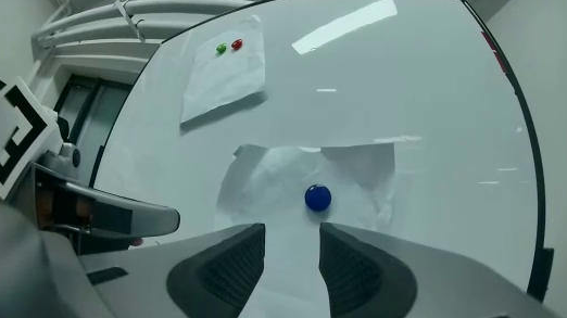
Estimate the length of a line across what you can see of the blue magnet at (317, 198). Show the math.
Physical size ≈ 3.0 cm
Opposite edges: (317, 185), (317, 212)
Size in pixels = 212 - 185 = 27 px
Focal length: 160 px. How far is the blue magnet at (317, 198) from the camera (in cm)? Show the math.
Depth = focal length * physical size / size in pixels = 160 * 3.0 / 27 = 17.8 cm
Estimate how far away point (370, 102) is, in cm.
20.5
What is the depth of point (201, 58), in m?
0.383
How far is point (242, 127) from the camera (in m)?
0.251
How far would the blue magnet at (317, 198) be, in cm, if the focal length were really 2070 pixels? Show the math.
Depth = focal length * physical size / size in pixels = 2070 * 3.0 / 27 = 230.0 cm
